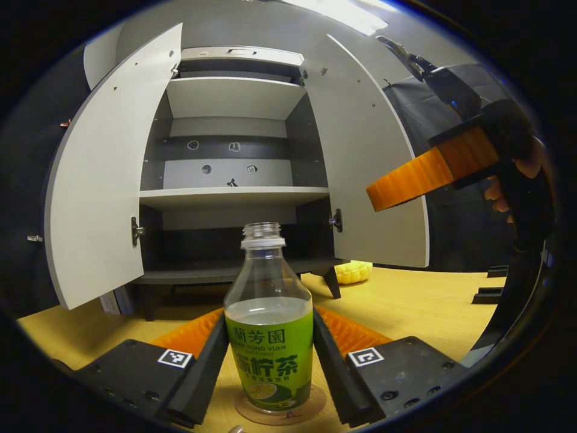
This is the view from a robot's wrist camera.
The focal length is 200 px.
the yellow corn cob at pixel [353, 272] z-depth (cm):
59
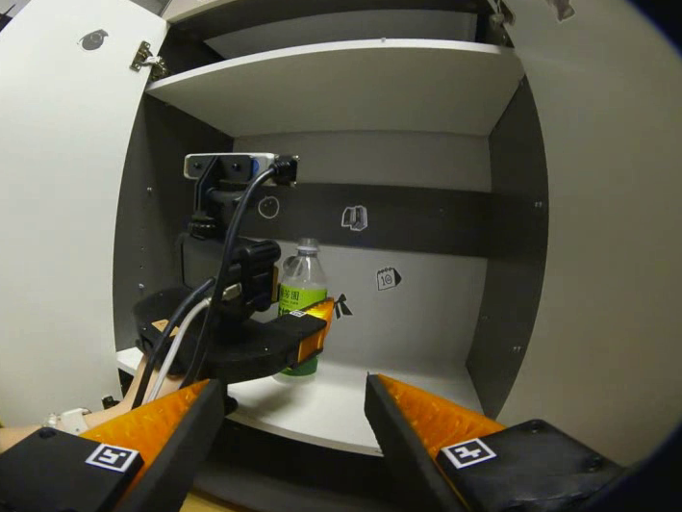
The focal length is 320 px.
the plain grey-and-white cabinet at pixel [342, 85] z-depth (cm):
33
